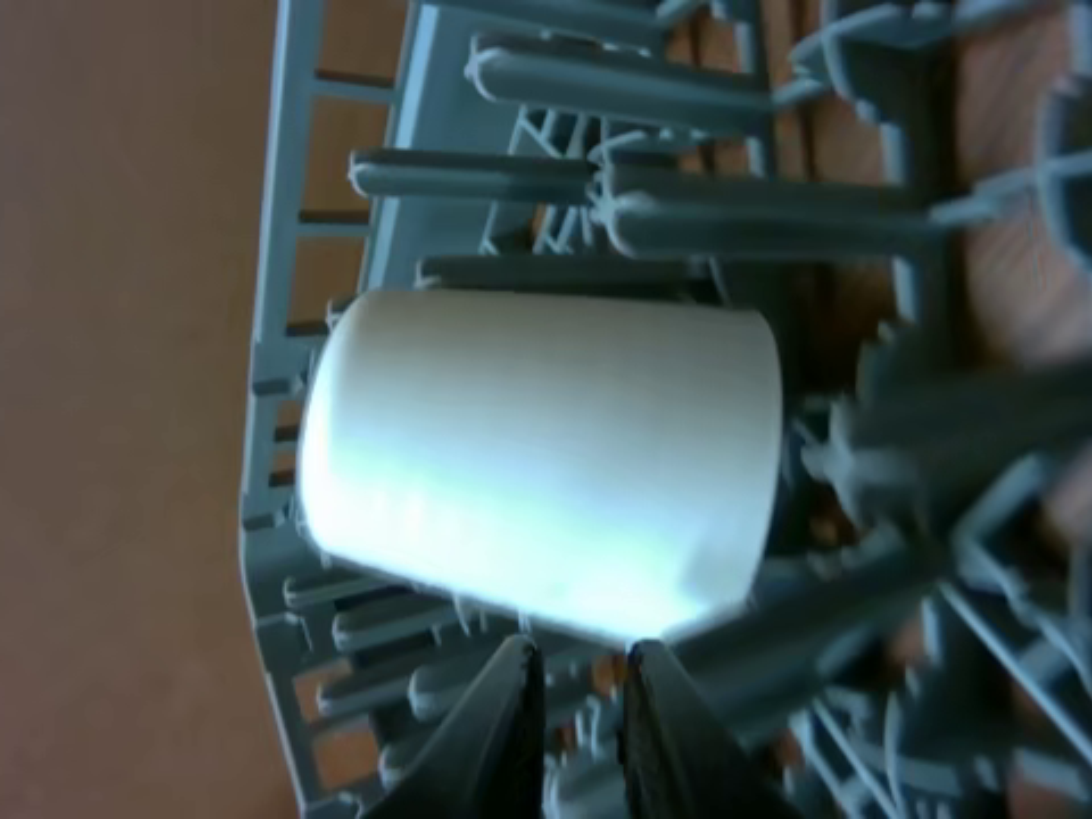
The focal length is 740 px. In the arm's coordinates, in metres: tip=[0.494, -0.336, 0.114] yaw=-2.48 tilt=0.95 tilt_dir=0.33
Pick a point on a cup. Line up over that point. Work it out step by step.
Cup: pixel (544, 465)
Going straight down, the gripper lands at: (954, 532)
Gap right in the picture ≈ -0.038 m
Gap up in the picture ≈ 0.017 m
Picture right, in the arm's axes = (cos(yaw), sin(yaw)) = (cos(-2.48), sin(-2.48)) = (-0.789, -0.614)
Picture up, in the arm's axes = (-sin(yaw), cos(yaw)) = (0.614, -0.789)
Move = gap right · picture right + gap up · picture up = -0.038 · (-0.789, -0.614) + 0.017 · (0.614, -0.789) = (0.040, 0.010) m
New position = tip + move = (0.494, -0.336) + (0.040, 0.010) = (0.534, -0.326) m
Distance to move = √(0.040² + 0.010²) = 0.041 m
Lined up already (within 0.02 m)? 0.041 ≥ 0.02, so no
